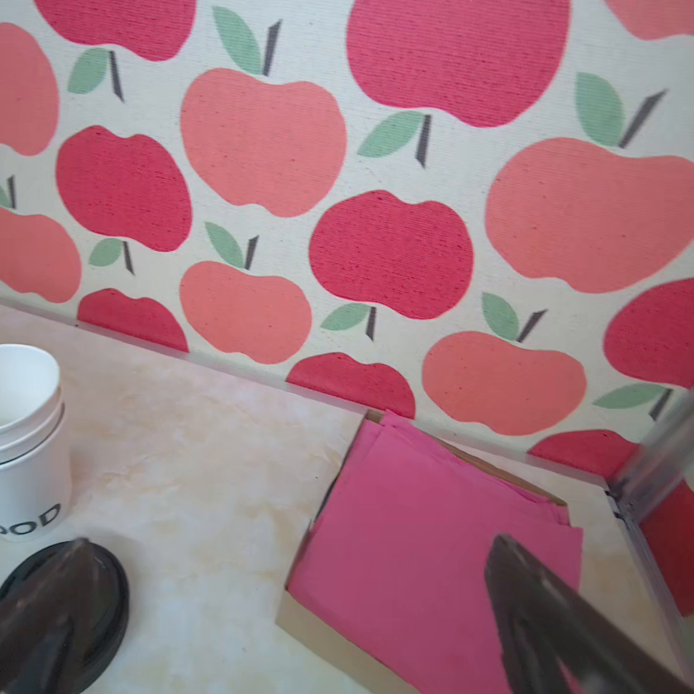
Looking at the image, is the pink napkins at pixel column 424, row 577 situated on the gripper's left or right?
right
Self-check: in my camera frame, up or down to aim at the pink napkins at pixel column 424, row 577?
down
Along the approach vector, what's the offset from the TCP to the pink napkins at pixel column 424, row 577?
14.1 centimeters
